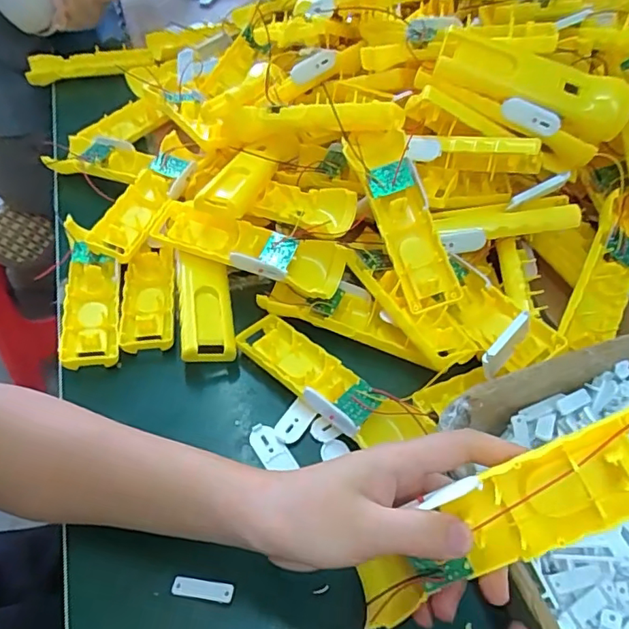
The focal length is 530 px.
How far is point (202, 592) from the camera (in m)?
0.31
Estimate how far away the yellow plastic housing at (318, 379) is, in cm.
40.5
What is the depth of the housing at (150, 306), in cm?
45.3
